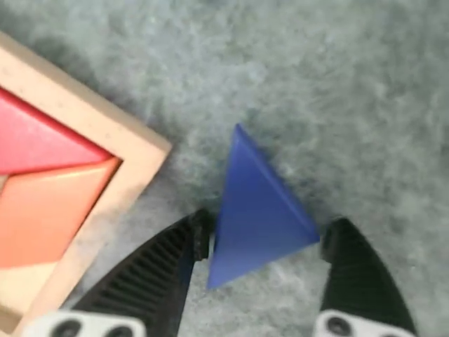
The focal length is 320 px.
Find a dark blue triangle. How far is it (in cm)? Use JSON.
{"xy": [252, 203], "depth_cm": 10.2}
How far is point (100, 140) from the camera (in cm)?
8.8
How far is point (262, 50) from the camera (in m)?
0.085
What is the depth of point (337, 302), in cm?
8.1
